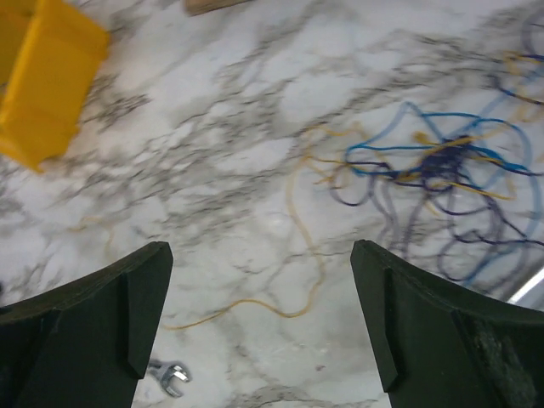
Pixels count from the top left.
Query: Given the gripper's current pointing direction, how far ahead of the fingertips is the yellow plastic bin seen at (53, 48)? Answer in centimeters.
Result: Around 23.9 cm forward.
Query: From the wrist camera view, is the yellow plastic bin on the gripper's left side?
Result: yes
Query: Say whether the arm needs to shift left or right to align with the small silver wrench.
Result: Left for the small silver wrench.
